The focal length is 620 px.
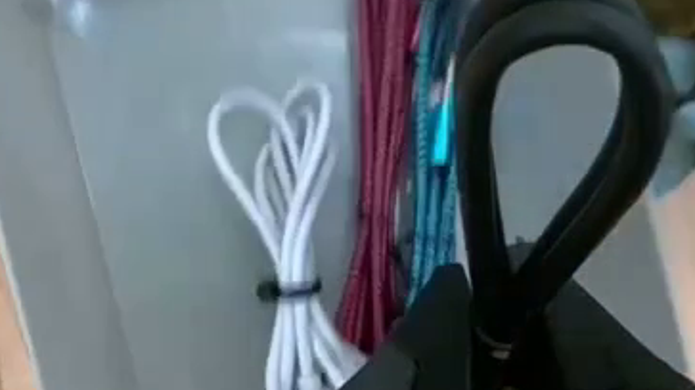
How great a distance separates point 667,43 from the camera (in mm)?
132

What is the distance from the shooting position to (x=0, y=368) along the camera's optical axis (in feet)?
0.62

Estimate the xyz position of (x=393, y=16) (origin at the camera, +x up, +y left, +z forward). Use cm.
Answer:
(5.6, -1.5, 19.1)

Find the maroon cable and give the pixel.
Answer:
[380,142]

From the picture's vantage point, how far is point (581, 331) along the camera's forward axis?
0.241ft

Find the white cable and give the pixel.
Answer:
(278, 238)

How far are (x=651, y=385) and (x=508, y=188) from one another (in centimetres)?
13.4

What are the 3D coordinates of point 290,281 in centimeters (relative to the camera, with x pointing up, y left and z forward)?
(-2.3, 1.4, 16.5)

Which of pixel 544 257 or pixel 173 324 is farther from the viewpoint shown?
pixel 173 324

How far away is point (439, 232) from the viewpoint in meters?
0.18

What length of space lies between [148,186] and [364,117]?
0.226 ft

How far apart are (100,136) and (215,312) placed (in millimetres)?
63

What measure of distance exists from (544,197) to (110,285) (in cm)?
13.3

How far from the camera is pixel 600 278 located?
0.14 metres

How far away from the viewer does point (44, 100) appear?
0.18 meters

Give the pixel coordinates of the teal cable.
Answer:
(433, 165)

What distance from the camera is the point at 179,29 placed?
0.20 metres

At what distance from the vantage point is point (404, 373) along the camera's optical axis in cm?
6.6

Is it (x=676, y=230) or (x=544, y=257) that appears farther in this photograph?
(x=676, y=230)

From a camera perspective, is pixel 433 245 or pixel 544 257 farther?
pixel 433 245
